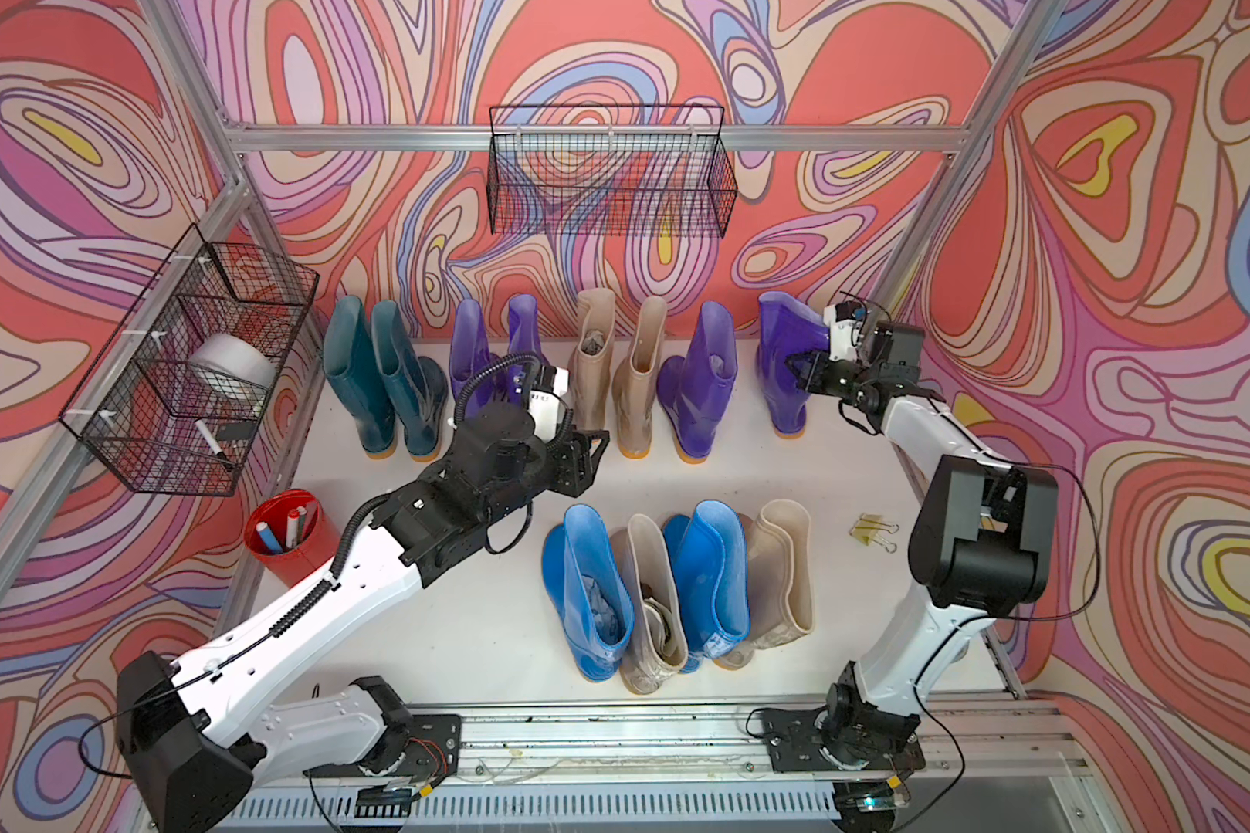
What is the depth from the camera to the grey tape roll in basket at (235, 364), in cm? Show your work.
Edges: (194, 350), (276, 378)
Physical size ≈ 11.7 cm
Size in the image = √((276 − 194)² + (378 − 350)²) = 87 px
Focal length ≈ 570 px
Depth = focal length × physical size / size in the image = 570 × 11.7 / 87 = 76.7 cm
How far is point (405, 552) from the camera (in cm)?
48.1
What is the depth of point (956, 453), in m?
0.539
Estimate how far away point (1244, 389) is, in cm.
55.8
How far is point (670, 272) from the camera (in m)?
1.147
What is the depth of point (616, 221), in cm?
107.0
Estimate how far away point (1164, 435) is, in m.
0.628
